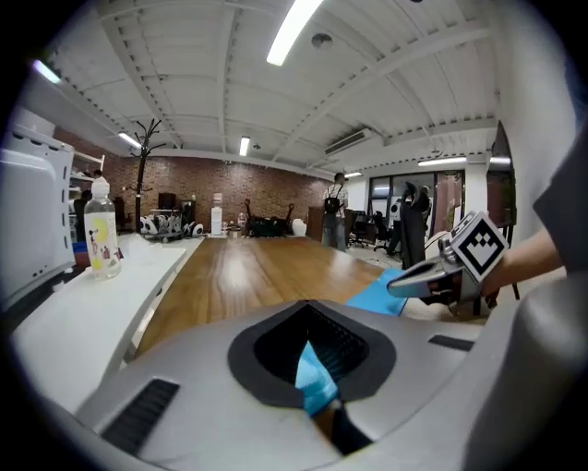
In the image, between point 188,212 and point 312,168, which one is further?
point 312,168

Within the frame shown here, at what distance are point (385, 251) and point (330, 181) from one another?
365.7cm

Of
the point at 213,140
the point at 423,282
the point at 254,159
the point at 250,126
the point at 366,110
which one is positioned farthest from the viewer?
the point at 254,159

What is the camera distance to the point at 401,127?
1.887 meters

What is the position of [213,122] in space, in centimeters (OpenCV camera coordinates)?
(-184.1, -250.2, 236.6)

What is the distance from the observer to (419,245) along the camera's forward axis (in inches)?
25.92

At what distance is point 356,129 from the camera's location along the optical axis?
239.8 centimetres

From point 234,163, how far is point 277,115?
2.313 meters

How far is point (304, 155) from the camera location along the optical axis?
402.2 centimetres

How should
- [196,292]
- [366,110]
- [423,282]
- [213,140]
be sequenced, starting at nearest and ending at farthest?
[423,282], [196,292], [366,110], [213,140]

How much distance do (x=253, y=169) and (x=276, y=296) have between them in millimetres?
4776

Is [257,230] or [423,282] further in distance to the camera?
[257,230]

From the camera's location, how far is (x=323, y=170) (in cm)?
485.1

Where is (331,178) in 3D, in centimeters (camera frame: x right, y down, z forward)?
(157.1, -239.3, 544.9)

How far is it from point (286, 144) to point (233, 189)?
83.78 inches

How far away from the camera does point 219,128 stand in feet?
8.740

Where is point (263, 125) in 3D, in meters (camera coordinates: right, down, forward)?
(-0.720, -2.466, 2.602)

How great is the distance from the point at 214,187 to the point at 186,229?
4.936 feet

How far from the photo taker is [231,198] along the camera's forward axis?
4099 mm

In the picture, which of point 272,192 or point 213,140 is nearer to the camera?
point 213,140

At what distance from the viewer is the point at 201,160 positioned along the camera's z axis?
3552 millimetres

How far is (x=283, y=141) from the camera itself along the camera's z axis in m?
3.296

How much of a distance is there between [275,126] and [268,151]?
138.8cm
